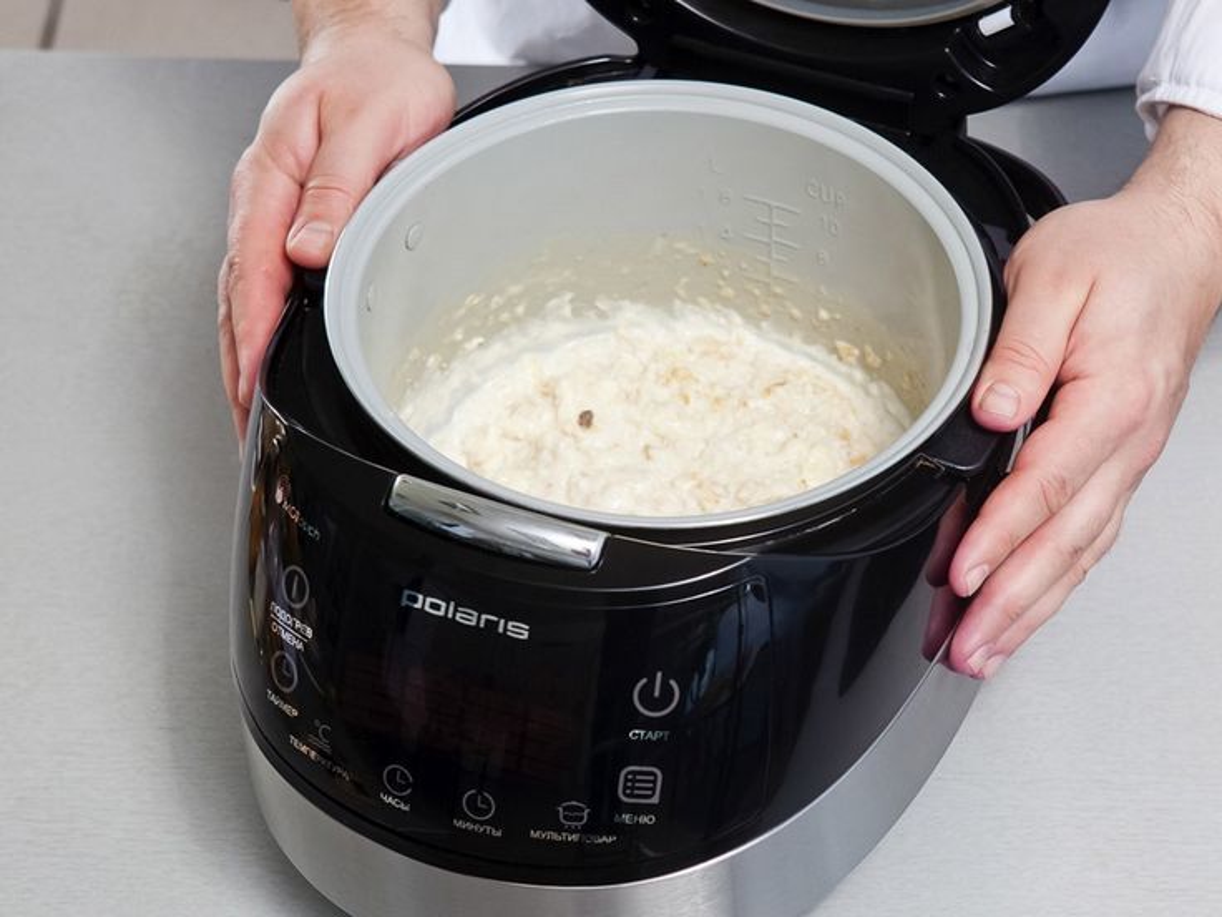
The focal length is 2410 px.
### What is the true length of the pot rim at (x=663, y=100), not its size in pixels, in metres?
Probably 0.232 metres.

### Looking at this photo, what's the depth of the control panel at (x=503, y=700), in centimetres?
Approximately 74.3 centimetres.

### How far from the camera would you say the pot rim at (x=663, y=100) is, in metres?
0.895 metres or so.

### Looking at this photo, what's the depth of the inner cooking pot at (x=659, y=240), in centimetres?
Around 93.8 centimetres.

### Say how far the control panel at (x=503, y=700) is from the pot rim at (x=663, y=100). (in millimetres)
About 262 millimetres apart.

